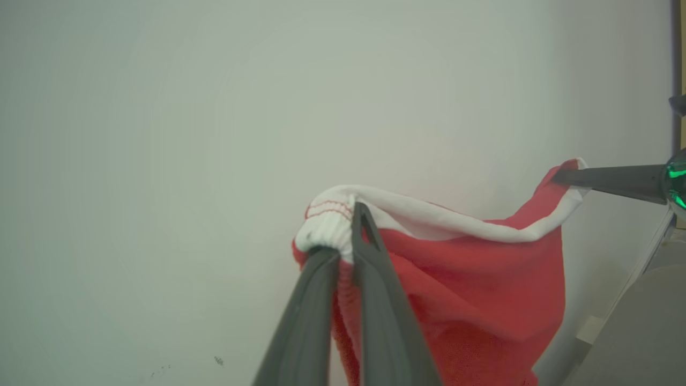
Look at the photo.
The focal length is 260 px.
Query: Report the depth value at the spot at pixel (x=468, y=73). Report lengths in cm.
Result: 32
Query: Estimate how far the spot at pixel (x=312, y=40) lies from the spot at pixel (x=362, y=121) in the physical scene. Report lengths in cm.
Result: 8
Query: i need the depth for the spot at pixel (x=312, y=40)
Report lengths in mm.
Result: 218
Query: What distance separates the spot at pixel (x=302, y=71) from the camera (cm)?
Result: 22
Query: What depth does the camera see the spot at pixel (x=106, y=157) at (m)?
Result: 0.16
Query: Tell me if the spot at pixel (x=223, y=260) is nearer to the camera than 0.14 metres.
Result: No.
